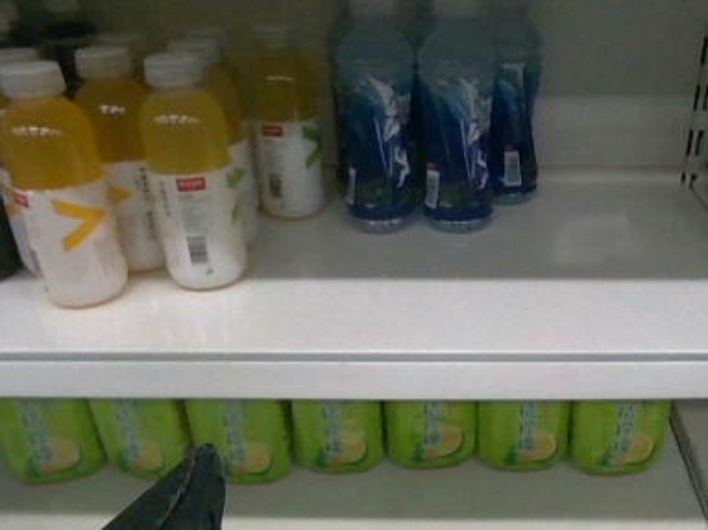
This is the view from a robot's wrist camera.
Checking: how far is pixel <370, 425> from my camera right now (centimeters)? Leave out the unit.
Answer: 76.8
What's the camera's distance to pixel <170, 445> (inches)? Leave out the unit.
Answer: 31.1
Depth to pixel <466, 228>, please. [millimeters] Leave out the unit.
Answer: 712
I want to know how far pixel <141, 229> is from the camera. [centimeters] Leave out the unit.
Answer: 65.5
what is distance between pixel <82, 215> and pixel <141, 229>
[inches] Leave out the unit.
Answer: 2.6
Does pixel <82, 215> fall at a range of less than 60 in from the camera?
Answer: yes
